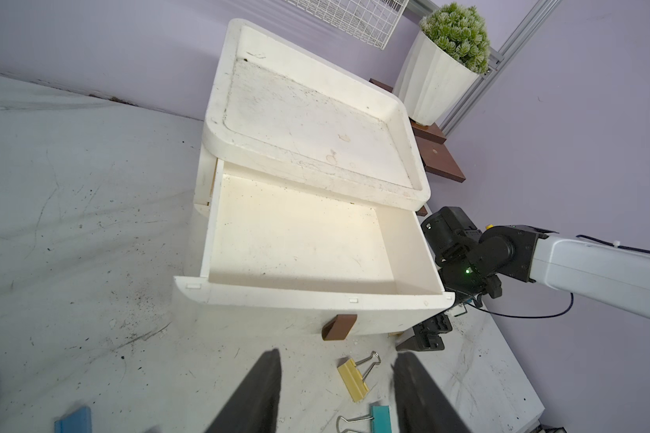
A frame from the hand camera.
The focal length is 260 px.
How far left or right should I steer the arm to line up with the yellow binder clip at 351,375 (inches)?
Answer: Right: 0.6 in
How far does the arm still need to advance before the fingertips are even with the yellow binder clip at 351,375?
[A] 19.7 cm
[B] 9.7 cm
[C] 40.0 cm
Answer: A
